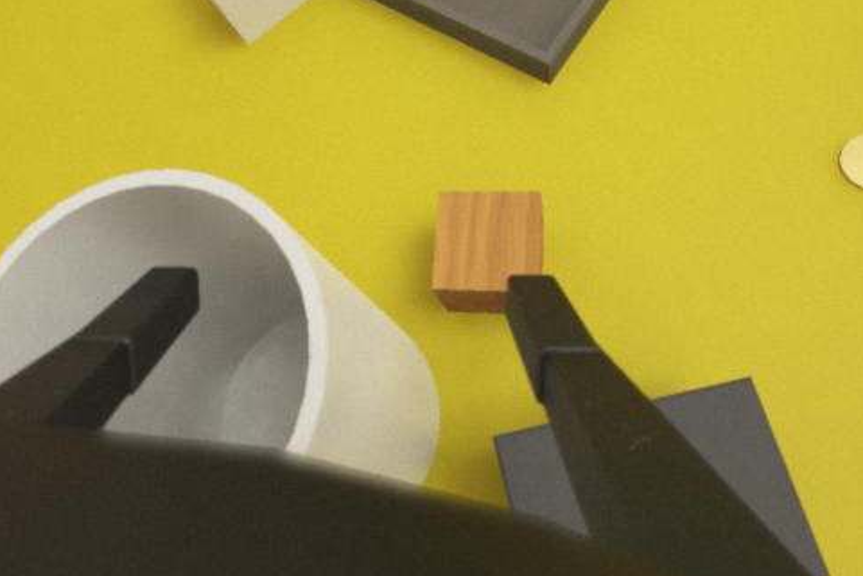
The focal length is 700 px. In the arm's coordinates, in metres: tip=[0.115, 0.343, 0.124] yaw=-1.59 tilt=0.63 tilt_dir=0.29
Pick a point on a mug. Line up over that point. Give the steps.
Mug: at (232, 334)
Going straight down, the gripper lands at: (427, 359)
Gap right in the image ≈ -0.057 m
Gap up in the image ≈ 0.005 m
Image right, in the arm's axes = (cos(yaw), sin(yaw)) = (cos(-1.59), sin(-1.59)) = (-0.019, -1.000)
Image up, in the arm's axes = (-sin(yaw), cos(yaw)) = (1.000, -0.019)
Move = gap right × image right + gap up × image up = -0.057 × (-0.019, -1.000) + 0.005 × (1.000, -0.019) = (0.006, 0.057) m
Goal = tip + move = (0.115, 0.343) + (0.006, 0.057) = (0.121, 0.400) m
Length of the move = √(0.006² + 0.057²) = 0.057 m
Lined up already (within 0.02 m)? 0.057 ≥ 0.02, so no
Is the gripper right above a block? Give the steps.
Block: at (485, 246)
Going straight down, the gripper lands at: (427, 359)
Gap right in the image ≈ 0.021 m
Gap up in the image ≈ 0.026 m
Image right, in the arm's axes = (cos(yaw), sin(yaw)) = (cos(-1.59), sin(-1.59)) = (-0.019, -1.000)
Image up, in the arm's axes = (-sin(yaw), cos(yaw)) = (1.000, -0.019)
Move = gap right × image right + gap up × image up = 0.021 × (-0.019, -1.000) + 0.026 × (1.000, -0.019) = (0.026, -0.021) m
Goal = tip + move = (0.115, 0.343) + (0.026, -0.021) = (0.141, 0.322) m
Length of the move = √(0.026² + (-0.021)²) = 0.033 m
Lined up (within 0.02 m)? 0.033 ≥ 0.02, so no
